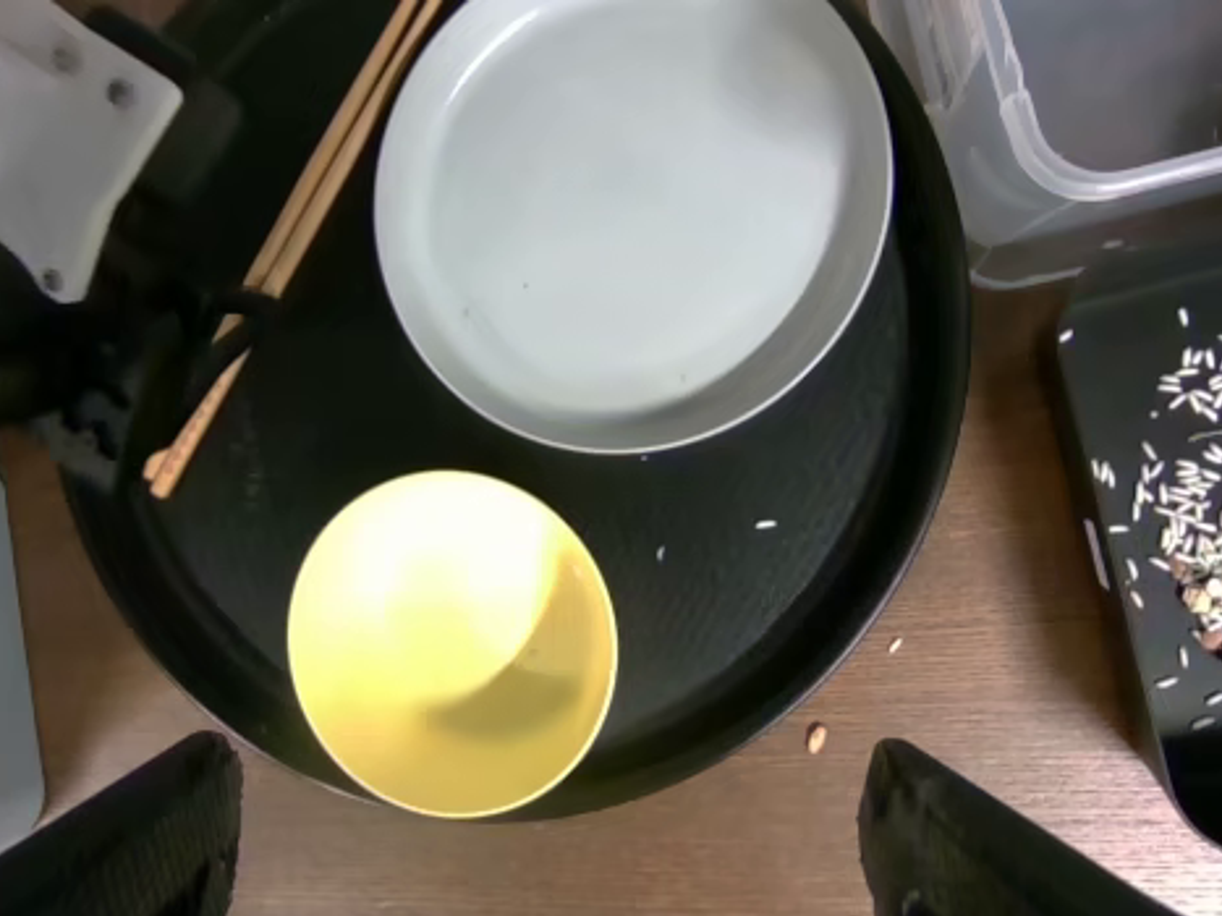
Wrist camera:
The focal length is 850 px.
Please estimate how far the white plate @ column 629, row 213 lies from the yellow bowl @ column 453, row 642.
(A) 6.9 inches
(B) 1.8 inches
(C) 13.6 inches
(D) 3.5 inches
(A)
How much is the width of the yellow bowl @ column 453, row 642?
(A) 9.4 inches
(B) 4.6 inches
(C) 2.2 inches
(B)
